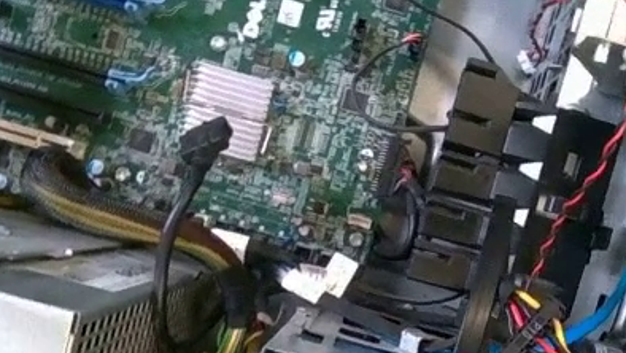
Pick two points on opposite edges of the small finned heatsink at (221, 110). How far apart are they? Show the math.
Actual size ≈ 4.6 cm
Edge pixels: (183, 99), (265, 123)
Size in the image = √((265 − 183)² + (123 − 99)²) = 85 px
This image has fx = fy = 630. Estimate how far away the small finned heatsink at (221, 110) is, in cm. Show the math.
Depth = focal length × actual size / size in the image = 630 × 4.6 / 85 = 34.1 cm
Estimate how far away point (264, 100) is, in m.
0.335
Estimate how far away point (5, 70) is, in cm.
33.3
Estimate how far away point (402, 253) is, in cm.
34.3
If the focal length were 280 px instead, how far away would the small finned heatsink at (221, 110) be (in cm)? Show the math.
Depth = focal length × actual size / size in the image = 280 × 4.6 / 85 = 15.2 cm
